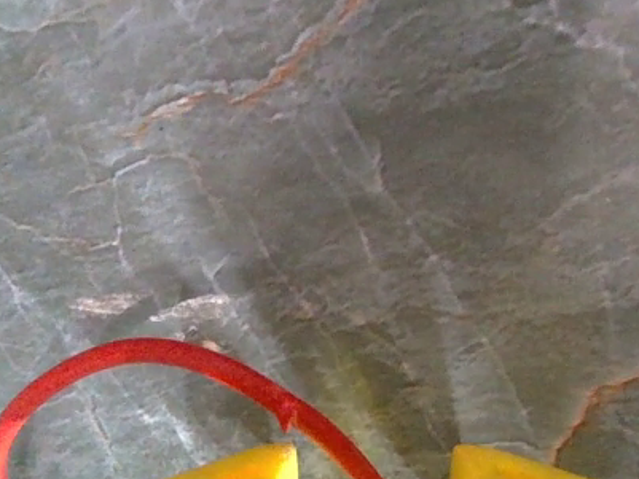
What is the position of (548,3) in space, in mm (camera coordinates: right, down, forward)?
(27, -27, 70)

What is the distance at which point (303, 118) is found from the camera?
7.9 cm

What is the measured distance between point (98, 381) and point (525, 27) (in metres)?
0.078

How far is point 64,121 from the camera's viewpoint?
8.6cm

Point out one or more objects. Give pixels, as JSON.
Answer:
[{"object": "loose red strand", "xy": [161, 347]}]

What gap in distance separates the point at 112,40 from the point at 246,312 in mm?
40

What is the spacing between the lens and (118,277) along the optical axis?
0.091 metres

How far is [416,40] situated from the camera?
0.074 metres

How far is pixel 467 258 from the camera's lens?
0.262 ft

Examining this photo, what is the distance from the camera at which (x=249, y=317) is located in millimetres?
89

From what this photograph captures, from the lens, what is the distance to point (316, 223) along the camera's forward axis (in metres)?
0.083

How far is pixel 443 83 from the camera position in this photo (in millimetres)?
75

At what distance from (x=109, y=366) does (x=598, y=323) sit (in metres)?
0.070

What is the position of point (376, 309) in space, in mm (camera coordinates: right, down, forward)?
(8, 10, 85)
